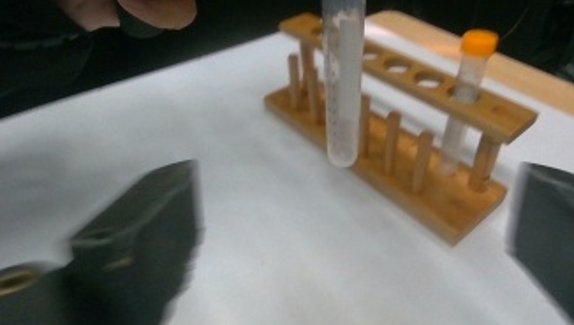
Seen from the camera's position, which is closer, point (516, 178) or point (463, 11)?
point (516, 178)

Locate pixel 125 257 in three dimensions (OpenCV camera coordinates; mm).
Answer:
(-26, 16, 65)

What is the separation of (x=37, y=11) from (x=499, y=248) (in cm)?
32.0

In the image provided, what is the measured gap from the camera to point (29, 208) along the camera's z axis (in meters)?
0.340

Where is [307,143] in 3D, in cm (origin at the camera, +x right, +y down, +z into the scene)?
(2.0, -1.9, 36.8)

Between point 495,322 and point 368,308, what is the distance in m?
0.077

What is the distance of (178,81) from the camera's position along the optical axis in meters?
0.480

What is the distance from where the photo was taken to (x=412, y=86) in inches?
10.70

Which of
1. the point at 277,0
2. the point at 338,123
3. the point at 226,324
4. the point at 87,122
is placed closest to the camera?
the point at 338,123

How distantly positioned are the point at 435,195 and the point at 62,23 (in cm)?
26.6

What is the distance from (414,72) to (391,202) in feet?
0.339

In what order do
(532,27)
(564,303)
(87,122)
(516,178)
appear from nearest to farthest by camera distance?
(564,303) < (516,178) < (87,122) < (532,27)

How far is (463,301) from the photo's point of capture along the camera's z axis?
235mm

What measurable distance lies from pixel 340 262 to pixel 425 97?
0.433 ft

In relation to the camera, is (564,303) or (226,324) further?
(226,324)

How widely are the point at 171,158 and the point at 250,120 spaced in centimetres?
8.9

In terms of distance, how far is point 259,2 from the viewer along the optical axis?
1.155 metres

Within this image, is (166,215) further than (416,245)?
No

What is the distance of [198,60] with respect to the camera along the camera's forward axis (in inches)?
20.32

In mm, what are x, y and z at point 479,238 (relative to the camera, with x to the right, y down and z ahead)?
(141, 56, 269)

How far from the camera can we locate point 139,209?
0.074m

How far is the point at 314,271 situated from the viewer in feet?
0.865

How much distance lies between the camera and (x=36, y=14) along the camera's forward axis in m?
0.213
